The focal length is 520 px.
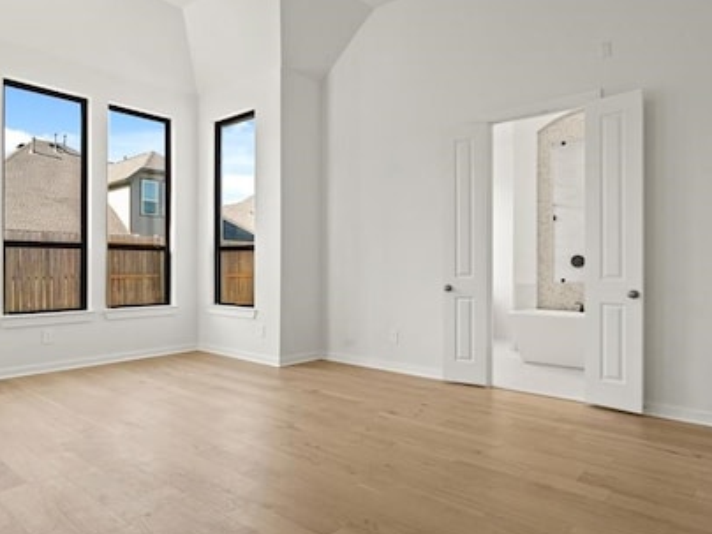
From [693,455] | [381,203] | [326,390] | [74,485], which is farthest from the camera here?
[381,203]

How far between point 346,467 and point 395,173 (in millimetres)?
3109

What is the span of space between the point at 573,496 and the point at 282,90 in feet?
14.0

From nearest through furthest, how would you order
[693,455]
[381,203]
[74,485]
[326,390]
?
[74,485]
[693,455]
[326,390]
[381,203]

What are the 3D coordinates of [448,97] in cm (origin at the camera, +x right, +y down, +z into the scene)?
(79, -150, 475)

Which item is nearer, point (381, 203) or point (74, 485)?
point (74, 485)

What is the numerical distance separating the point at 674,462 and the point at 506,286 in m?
4.58

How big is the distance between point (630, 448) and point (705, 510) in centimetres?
72

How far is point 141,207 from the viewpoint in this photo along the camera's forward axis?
5614 mm

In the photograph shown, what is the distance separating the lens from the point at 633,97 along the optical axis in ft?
12.3

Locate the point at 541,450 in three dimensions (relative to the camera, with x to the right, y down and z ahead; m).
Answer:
(1.01, 1.01, 3.00)

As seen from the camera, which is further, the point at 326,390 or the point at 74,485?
the point at 326,390

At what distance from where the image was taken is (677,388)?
3.70 meters

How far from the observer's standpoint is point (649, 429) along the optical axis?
3.45 m

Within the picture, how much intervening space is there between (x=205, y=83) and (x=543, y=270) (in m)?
4.85

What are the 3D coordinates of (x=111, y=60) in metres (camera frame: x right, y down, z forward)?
(-2.50, -2.11, 5.05)

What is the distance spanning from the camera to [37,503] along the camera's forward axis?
2.06 m

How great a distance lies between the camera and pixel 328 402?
3.85m

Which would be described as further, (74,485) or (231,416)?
(231,416)

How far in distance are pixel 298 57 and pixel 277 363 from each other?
3064mm

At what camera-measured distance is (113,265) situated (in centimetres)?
529

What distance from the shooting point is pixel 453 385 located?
4527 millimetres

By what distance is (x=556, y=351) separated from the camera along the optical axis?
5586 mm
